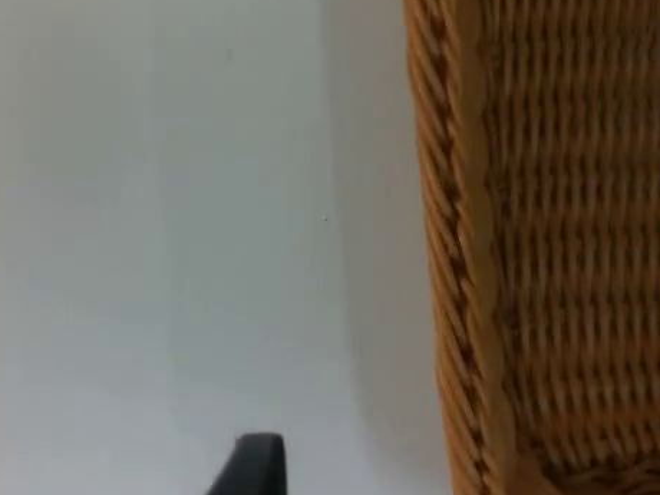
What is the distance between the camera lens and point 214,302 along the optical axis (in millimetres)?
323

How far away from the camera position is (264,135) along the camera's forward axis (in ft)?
1.093

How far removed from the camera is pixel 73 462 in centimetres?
31.3

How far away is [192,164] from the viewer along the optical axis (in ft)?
1.083

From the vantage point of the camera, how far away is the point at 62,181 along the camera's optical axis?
32.7 centimetres

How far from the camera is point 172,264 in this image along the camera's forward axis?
0.324 metres

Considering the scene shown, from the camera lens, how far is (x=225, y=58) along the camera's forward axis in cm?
33.7

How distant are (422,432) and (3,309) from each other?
0.159m

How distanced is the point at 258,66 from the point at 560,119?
4.48 inches

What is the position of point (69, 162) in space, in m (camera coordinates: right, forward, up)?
(-0.097, 0.328, 0.032)

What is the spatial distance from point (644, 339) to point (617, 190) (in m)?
0.054

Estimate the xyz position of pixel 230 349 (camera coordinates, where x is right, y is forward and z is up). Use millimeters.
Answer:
(-37, 321, -37)

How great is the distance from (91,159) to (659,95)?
210mm

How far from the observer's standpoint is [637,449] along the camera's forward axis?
0.314 metres

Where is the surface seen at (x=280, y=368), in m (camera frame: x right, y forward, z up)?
(-0.018, 0.321, -0.044)

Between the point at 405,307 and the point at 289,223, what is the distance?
0.053 m

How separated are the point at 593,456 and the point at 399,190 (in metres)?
0.117

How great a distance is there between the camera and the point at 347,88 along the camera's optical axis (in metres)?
0.337
